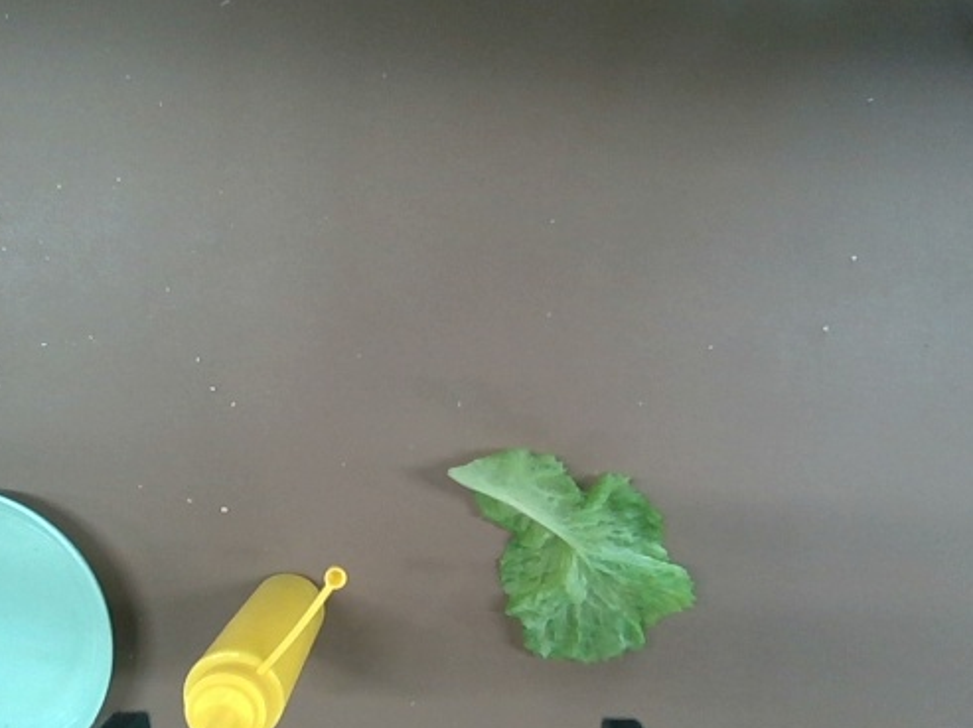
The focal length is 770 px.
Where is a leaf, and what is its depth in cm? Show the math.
Location: (589, 577)
Edges: (539, 455), (624, 652)
Span in the image = sqrt((624 - 539)^2 + (652 - 455)^2) = 215 px
Real span ≈ 13.9 cm
Depth = focal length * real span / span in the image = 770 * 13.9 / 215 = 49.8 cm
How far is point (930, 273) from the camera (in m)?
0.468
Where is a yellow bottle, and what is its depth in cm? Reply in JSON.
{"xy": [237, 689], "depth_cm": 34.5}
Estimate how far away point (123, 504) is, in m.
0.487
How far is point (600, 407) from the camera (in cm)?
48.0
